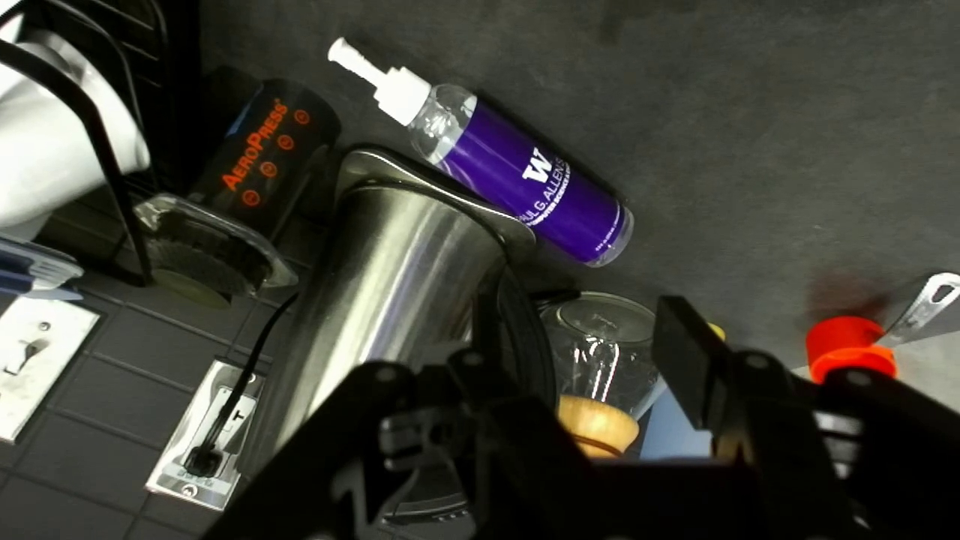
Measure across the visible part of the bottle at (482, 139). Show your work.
Actual size: about 4.4 cm
Opposite edges: (455, 178), (500, 116)
Size in the image = sqrt((500 - 455)^2 + (178 - 116)^2) = 77 px
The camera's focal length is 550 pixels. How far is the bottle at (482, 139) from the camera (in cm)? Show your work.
Distance = focal length * actual size / size in the image = 550 * 4.4 / 77 = 31.4 cm
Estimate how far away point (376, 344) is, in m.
0.377
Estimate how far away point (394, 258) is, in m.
0.399
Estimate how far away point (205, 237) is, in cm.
32.4
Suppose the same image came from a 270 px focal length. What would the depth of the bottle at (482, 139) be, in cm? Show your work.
Distance = focal length * actual size / size in the image = 270 * 4.4 / 77 = 15.4 cm
